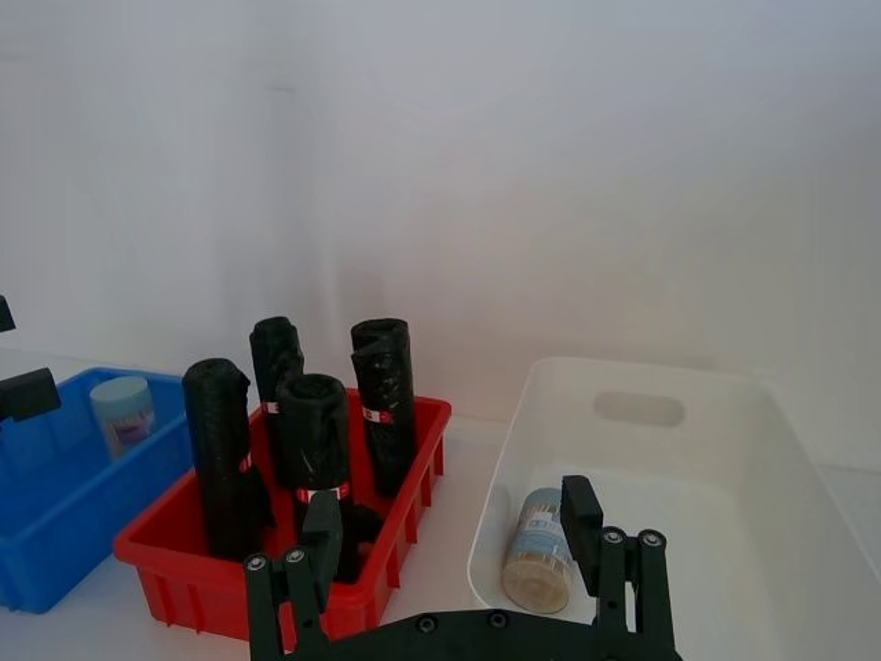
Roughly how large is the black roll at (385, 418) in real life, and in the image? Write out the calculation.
Physical size: about 15.8 cm
Opposite edges: (378, 320), (392, 496)
Size in pixels = sqrt((392 - 378)^2 + (496 - 320)^2) = 177 px
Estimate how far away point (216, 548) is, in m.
0.404
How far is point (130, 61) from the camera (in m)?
0.576
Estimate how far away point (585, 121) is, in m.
0.478
